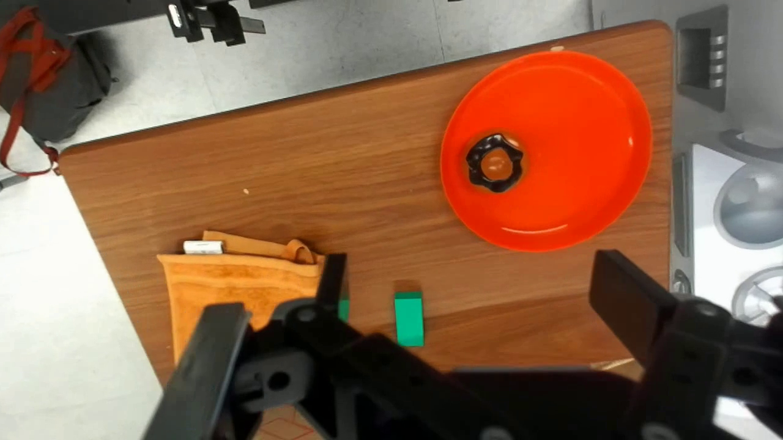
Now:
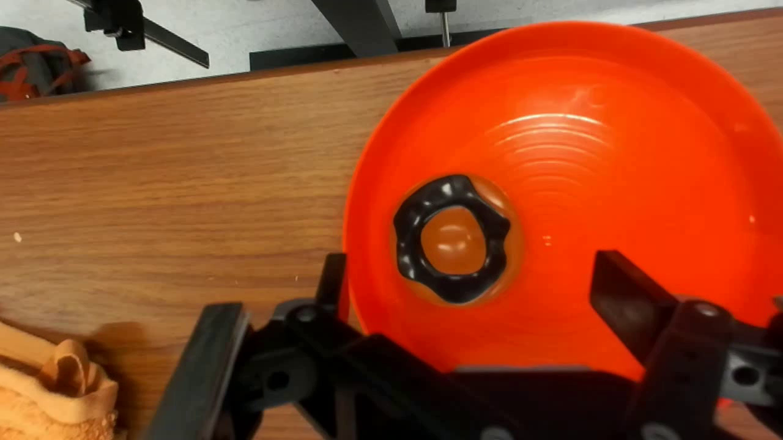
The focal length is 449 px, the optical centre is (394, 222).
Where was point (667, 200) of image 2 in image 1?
[596, 130]
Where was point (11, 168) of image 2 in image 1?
[234, 153]
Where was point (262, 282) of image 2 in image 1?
[393, 196]
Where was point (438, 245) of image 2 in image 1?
[489, 167]
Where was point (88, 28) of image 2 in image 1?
[215, 38]
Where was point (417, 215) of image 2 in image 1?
[478, 154]
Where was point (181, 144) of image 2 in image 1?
[337, 128]
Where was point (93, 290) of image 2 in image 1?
[297, 213]
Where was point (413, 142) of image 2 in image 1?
[469, 115]
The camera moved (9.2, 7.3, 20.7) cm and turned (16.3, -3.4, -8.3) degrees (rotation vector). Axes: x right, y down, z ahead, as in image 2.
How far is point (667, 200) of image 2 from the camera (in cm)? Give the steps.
Match in image 1: (596, 130)
Lens distortion: small
With the camera's turn undone = (596, 130) rotated by (-16.3, 3.4, 8.3) degrees = (629, 291)
Disparity in y = 291 - 200 = 91 px
Pixels from centre = 291 - 222 = 69 px
Depth = (focal length * move down - pixels from centre * move ahead) / disparity = (449 * 7.3 - 69 * 20.7) / 91 = (3277.7 - 1428.3) / 91 = 1849.4 / 91 = 20.3 cm
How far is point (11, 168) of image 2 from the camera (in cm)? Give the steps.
Match in image 1: (234, 153)
Lens distortion: small
With the camera's turn undone = (234, 153) rotated by (-16.3, 3.4, 8.3) degrees = (267, 261)
Disparity in x = 267 - 11 = 256 px
Pixels from centre = 267 - 394 = -127 px
Depth = (focal length * move right - pixels from centre * move ahead) / disparity = (449 * 9.2 - (-127) * 20.7) / 256 = (4130.8 - (-2628.9)) / 256 = 6759.7 / 256 = 26.4 cm
